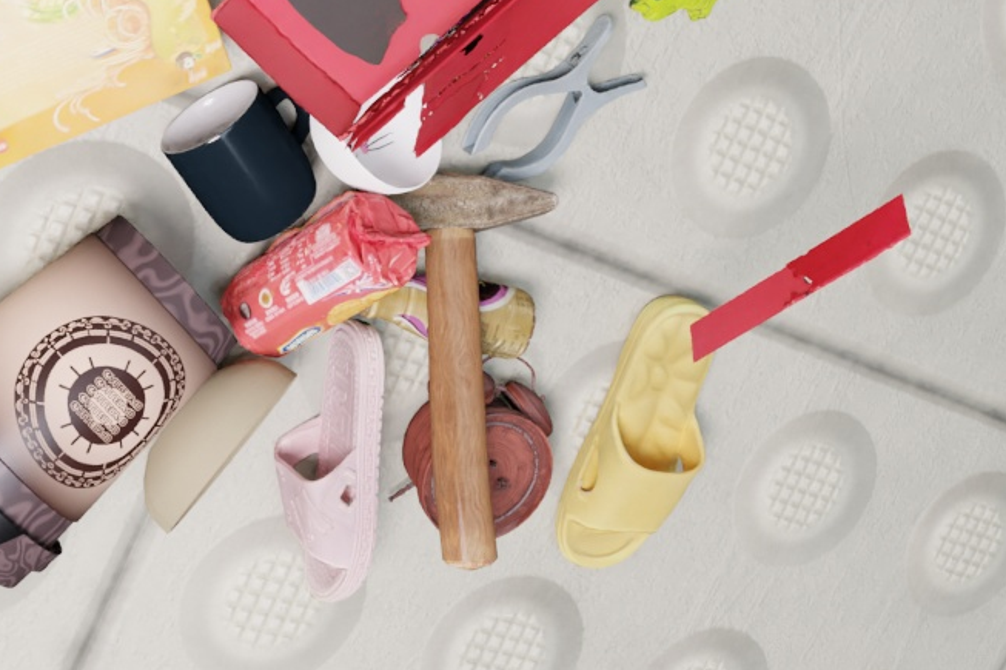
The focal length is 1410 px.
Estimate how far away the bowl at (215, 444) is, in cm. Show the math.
Edge pixels: (281, 362), (152, 520)
Actual size across the line of sight ≈ 15.4 cm
Size in the image = √((281 − 152)² + (520 − 362)²) = 204 px
Distance = focal length × actual size / size in the image = 1410 × 15.4 / 204 = 106.4 cm
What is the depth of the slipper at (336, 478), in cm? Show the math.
Edge pixels: (338, 325), (322, 601)
Actual size across the line of sight ≈ 22.1 cm
Size in the image = √((338 − 322)² + (601 − 325)²) = 276 px
Distance = focal length × actual size / size in the image = 1410 × 22.1 / 276 = 112.9 cm
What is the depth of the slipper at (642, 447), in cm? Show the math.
Edge pixels: (700, 304), (587, 567)
Actual size across the line of sight ≈ 25.4 cm
Size in the image = √((700 − 587)² + (567 − 304)²) = 286 px
Distance = focal length × actual size / size in the image = 1410 × 25.4 / 286 = 125.2 cm
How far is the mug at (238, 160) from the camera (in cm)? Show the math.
Edge pixels: (203, 94), (296, 222)
Actual size across the line of sight ≈ 11.7 cm
Size in the image = √((296 − 203)² + (222 − 94)²) = 158 px
Distance = focal length × actual size / size in the image = 1410 × 11.7 / 158 = 104.4 cm
